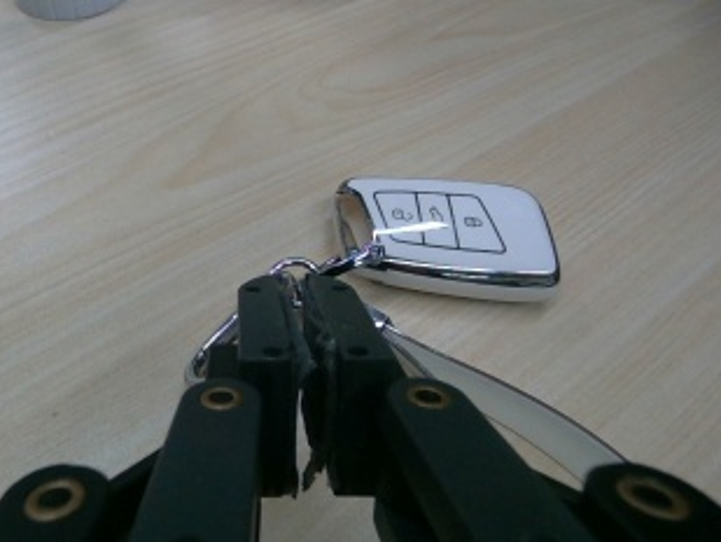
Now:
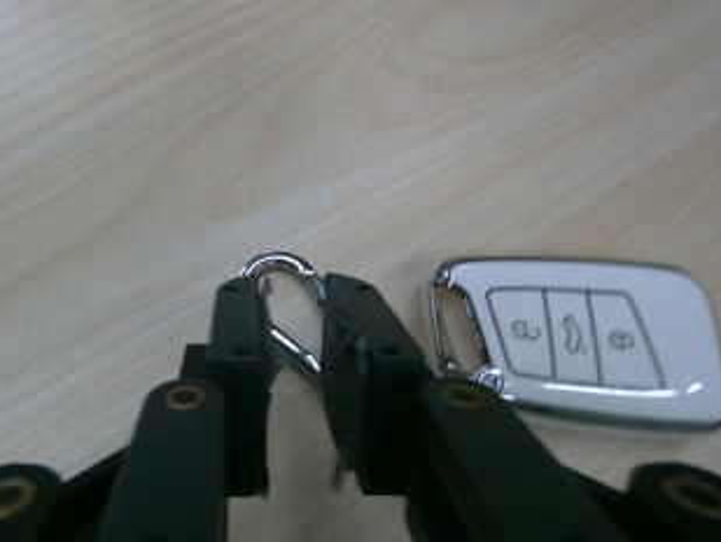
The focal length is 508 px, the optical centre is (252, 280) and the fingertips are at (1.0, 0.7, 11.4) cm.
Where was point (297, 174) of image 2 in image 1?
[237, 158]
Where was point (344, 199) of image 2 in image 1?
[273, 171]
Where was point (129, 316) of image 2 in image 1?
[109, 246]
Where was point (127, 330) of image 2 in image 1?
[108, 254]
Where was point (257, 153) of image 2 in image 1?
[207, 147]
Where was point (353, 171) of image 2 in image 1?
[279, 155]
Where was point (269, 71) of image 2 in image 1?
[216, 102]
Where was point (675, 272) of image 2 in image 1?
[514, 188]
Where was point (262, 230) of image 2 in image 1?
[212, 191]
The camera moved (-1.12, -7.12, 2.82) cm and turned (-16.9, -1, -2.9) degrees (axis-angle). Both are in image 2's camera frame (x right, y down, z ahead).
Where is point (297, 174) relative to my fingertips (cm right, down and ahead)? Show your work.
Match in image 1: (237, 158)
Lens distortion: small
Without the rotation = (237, 158) rotated by (16.9, 1, 2.9) degrees = (256, -18)
Parallax in y = -18 − 174 = -192 px
Pixels from centre = -18 − 280 = -298 px
Depth = (focal length × move down − pixels from centre × move ahead) ÷ parallax = (508 × (-7.12) − (-298) × 2.82) ÷ (-192) = (-3616.96 − (-840.36)) ÷ (-192) = -2776.6 ÷ (-192) = 14.5 cm
Right of the camera = (x − centre x) × depth ÷ focal length = (297 − 252) × 14.5 ÷ 508 = 1.3 cm
Down from the camera = (y − centre y) × depth ÷ focal length = (174 − 280) × 14.5 ÷ 508 = -3.0 cm
Offset = (right, down, depth) − fingertips = (1.3, -3.0, 14.5) − (1.0, 0.7, 11.4) = (0.3, -3.7, 3.1) cm
Would closing now pinch that exact spot? no
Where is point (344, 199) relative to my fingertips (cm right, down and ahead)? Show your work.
Match in image 1: (273, 171)
Lens distortion: small
Without the rotation = (273, 171) rotated by (16.9, 1, 2.9) degrees = (295, 0)
Parallax in y = 0 − 199 = -199 px
Pixels from centre = 0 − 280 = -280 px
Depth = (focal length × move down − pixels from centre × move ahead) ÷ parallax = (508 × (-7.12) − (-280) × 2.82) ÷ (-199) = (-3616.96 − (-789.6)) ÷ (-199) = -2827.36 ÷ (-199) = 14.2 cm
Right of the camera = (x − centre x) × depth ÷ focal length = (344 − 252) × 14.2 ÷ 508 = 2.6 cm
Down from the camera = (y − centre y) × depth ÷ focal length = (199 − 280) × 14.2 ÷ 508 = -2.3 cm
Offset = (right, down, depth) − fingertips = (2.6, -2.3, 14.2) − (1.0, 0.7, 11.4) = (1.6, -3.0, 2.8) cm
Would closing now pinch that exact spot? no
